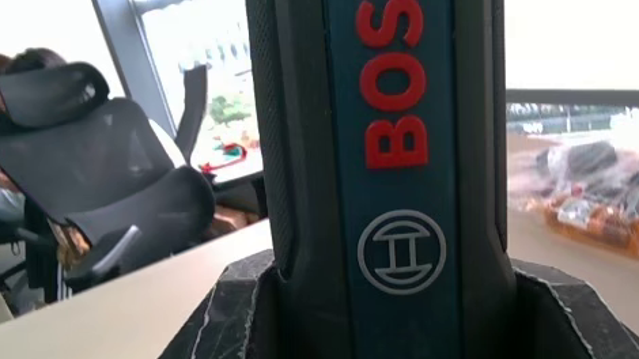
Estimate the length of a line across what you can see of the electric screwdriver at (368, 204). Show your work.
Real size: about 3.2 cm
Edges: (269, 208), (503, 200)
Size in pixels = sqrt((503 - 269)^2 + (208 - 200)^2) = 234 px
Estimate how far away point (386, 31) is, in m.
0.064
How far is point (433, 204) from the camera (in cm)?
6.8
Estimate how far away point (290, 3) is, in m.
0.064
